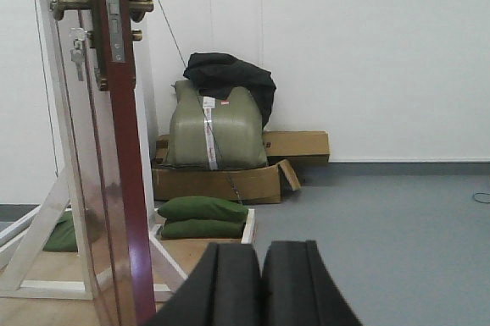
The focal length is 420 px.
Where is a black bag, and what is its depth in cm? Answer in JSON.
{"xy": [231, 68], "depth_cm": 272.6}
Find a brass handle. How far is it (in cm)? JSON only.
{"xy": [69, 7], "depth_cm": 73.5}
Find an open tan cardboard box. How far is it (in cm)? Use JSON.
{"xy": [216, 185], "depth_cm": 262.7}
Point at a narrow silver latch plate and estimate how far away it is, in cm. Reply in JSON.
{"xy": [113, 25], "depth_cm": 75.8}
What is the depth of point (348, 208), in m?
2.58
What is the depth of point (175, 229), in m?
2.19
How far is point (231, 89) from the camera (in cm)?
275.9
